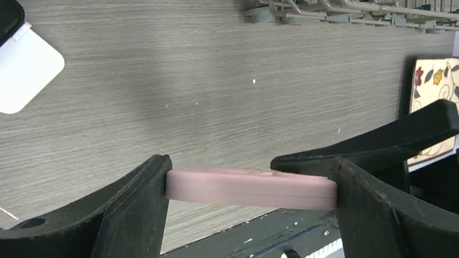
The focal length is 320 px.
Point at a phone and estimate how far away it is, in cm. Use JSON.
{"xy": [250, 189], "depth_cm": 12.5}
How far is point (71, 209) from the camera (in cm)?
8.4
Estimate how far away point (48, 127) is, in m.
0.280
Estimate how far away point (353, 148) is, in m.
0.209
